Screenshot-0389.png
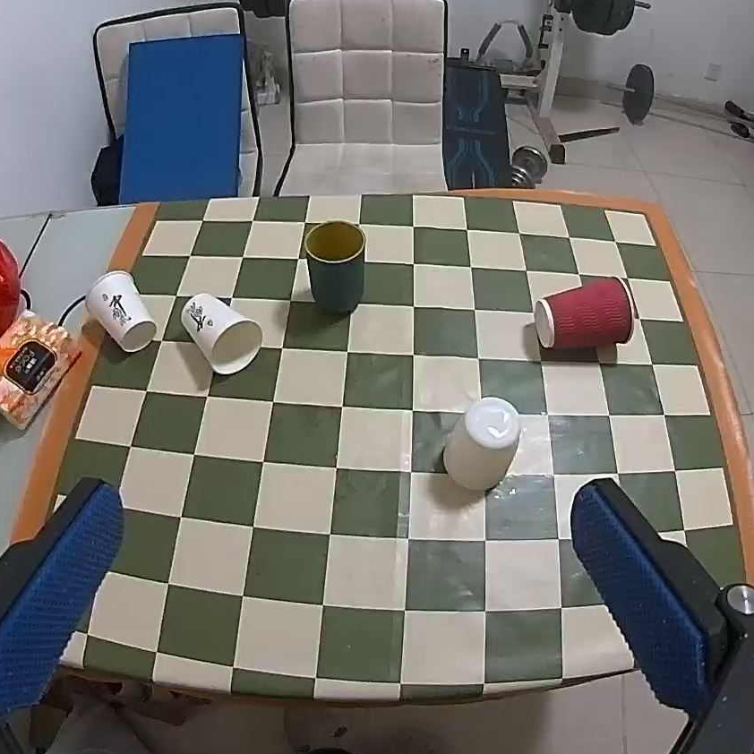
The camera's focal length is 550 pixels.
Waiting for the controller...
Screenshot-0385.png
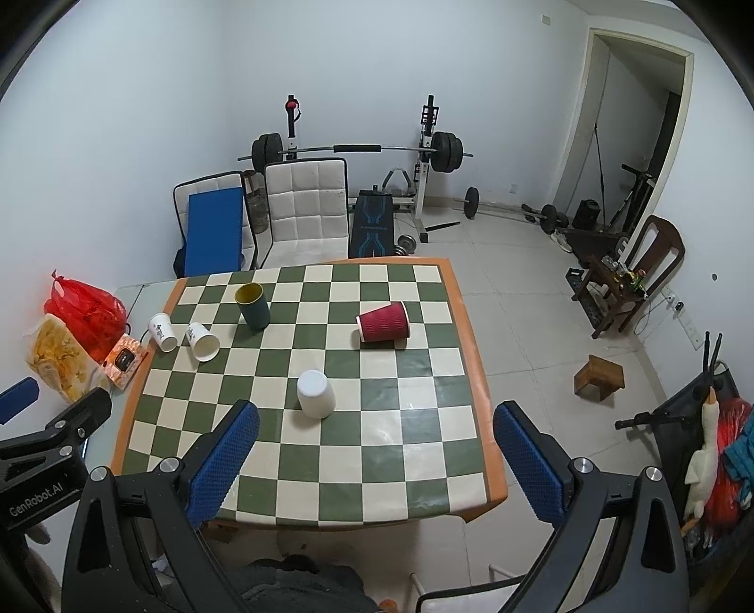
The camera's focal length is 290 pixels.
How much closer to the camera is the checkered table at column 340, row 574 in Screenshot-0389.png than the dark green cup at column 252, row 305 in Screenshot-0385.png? 116 mm
